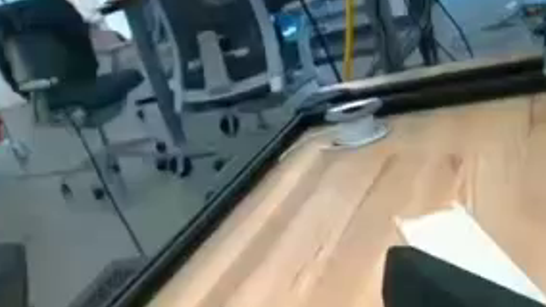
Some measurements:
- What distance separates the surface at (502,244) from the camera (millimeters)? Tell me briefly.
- In camera coordinates, the surface at (502,244) has a depth of 468 mm.
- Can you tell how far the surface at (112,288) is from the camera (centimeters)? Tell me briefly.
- The distance between the lens and the surface at (112,288) is 55.0 cm.
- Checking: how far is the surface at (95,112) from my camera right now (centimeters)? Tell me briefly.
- From where the picture was taken, the surface at (95,112) is about 316.2 cm away.
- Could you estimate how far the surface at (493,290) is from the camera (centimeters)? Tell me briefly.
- The surface at (493,290) has a depth from the camera of 9.1 cm.
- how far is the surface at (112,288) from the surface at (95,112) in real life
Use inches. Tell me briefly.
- Straight-line distance, the surface at (95,112) to the surface at (112,288): 108.2 in.
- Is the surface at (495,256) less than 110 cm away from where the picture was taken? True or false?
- True
